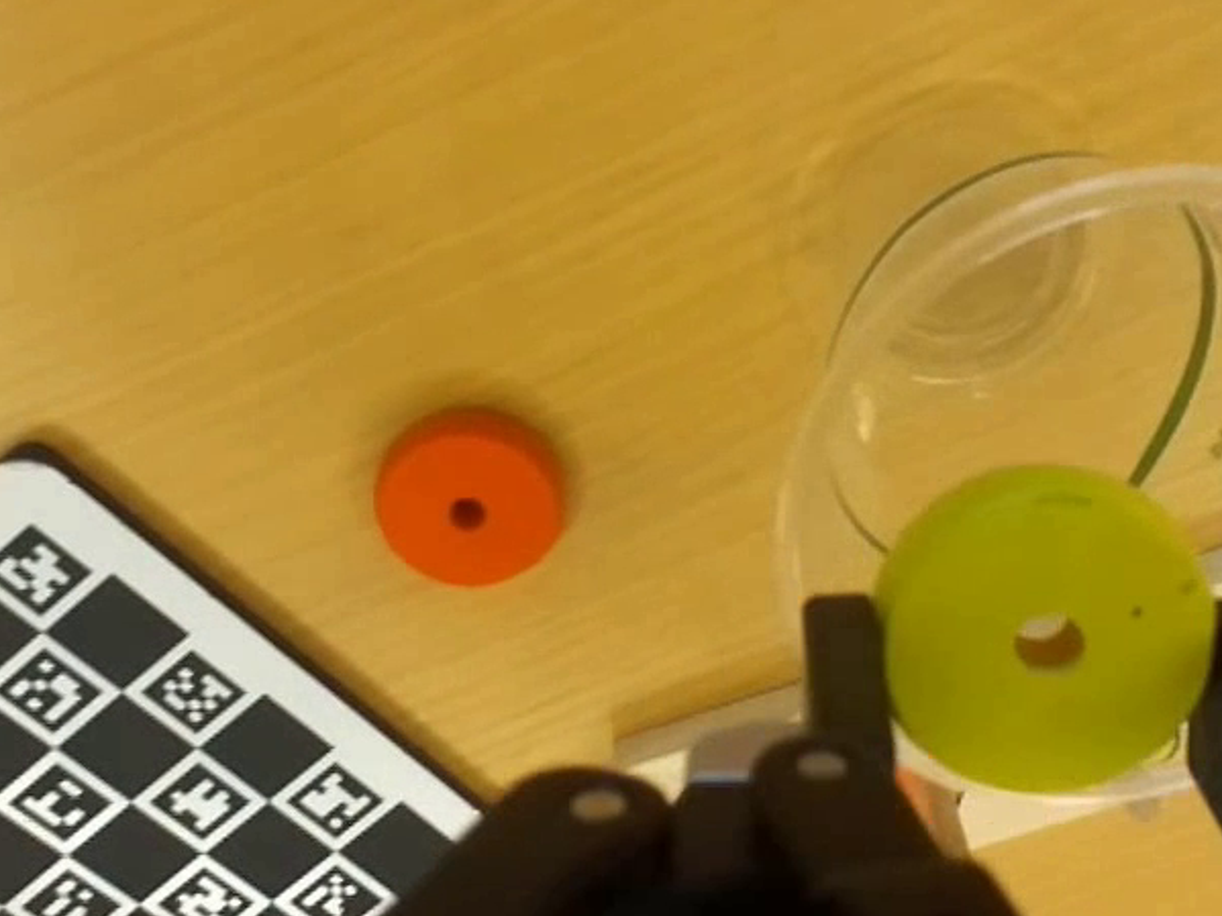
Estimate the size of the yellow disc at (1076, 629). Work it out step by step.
Actual size ≈ 3.5 cm
Endpoints: (886, 629), (1212, 629)
Apparent size = 1212 − 886 = 326 px
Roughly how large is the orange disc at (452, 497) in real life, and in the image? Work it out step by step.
Actual size ≈ 3.6 cm
Endpoints: (376, 497), (562, 497)
Apparent size = 562 − 376 = 186 px
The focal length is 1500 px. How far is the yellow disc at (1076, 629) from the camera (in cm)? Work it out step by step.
Depth = focal length × actual size ÷ apparent size = 1500 × 3.5 ÷ 326 = 16.1 cm
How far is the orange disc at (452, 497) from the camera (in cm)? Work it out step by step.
Depth = focal length × actual size ÷ apparent size = 1500 × 3.6 ÷ 186 = 29.0 cm
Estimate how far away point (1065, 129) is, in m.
0.281
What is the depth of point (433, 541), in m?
0.297
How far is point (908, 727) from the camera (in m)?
0.164
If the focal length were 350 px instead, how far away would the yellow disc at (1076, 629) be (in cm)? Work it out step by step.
Depth = focal length × actual size ÷ apparent size = 350 × 3.5 ÷ 326 = 3.8 cm
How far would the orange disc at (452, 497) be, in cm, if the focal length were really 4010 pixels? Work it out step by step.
Depth = focal length × actual size ÷ apparent size = 4010 × 3.6 ÷ 186 = 77.6 cm
